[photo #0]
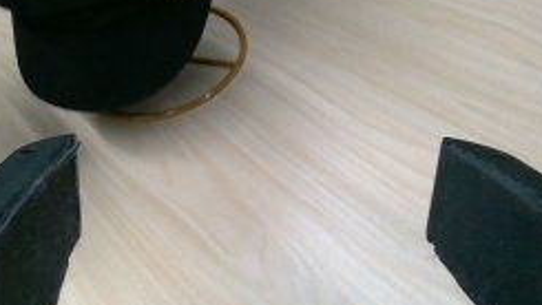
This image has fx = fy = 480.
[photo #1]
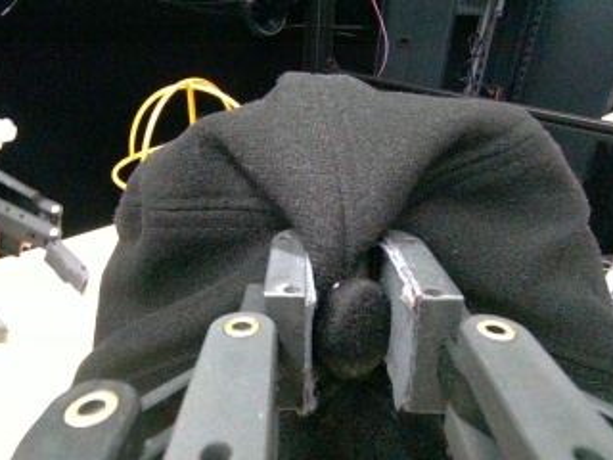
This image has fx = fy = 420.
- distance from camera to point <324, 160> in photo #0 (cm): 33
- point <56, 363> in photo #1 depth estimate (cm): 41
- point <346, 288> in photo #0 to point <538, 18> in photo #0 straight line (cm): 27
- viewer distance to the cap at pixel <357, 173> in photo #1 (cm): 10
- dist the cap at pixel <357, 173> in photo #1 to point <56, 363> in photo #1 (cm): 43
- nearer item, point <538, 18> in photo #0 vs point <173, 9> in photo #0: point <173, 9> in photo #0
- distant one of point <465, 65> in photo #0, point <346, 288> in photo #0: point <465, 65> in photo #0
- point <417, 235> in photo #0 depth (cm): 30
